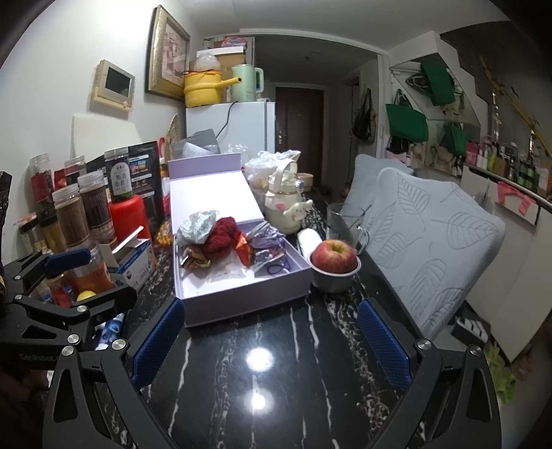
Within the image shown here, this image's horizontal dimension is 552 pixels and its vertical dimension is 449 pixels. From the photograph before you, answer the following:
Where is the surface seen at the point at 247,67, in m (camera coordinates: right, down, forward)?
(-0.132, -0.937, 0.912)

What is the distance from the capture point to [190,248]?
1.312 feet

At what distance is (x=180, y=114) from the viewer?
108.3 centimetres

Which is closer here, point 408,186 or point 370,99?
point 408,186

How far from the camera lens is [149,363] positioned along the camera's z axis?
6.8 cm

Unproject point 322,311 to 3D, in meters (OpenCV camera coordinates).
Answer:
(0.084, 0.124, 0.326)

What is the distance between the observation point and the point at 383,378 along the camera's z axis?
20.4 centimetres

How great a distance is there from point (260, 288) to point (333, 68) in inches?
120.80

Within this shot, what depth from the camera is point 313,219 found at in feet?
2.185

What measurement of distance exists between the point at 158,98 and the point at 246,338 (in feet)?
3.598

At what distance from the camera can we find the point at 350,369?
0.226m

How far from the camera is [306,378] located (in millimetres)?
220

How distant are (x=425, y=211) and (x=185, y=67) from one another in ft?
4.649

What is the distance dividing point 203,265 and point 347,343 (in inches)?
11.22

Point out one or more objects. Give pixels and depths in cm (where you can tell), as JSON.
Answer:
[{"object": "cream kettle", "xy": [284, 203], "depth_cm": 51.0}, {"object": "lilac pouch", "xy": [267, 238], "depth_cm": 40.4}, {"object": "open lilac box", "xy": [241, 300], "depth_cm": 30.8}, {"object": "patterned white-green cloth", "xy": [198, 224], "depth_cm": 38.5}, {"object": "glass", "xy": [341, 220]}, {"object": "metal bowl", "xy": [334, 282], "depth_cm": 33.4}]

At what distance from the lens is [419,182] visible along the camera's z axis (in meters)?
0.481

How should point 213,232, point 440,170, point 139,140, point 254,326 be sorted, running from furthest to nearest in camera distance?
point 440,170, point 139,140, point 213,232, point 254,326

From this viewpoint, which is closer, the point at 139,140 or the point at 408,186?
the point at 408,186
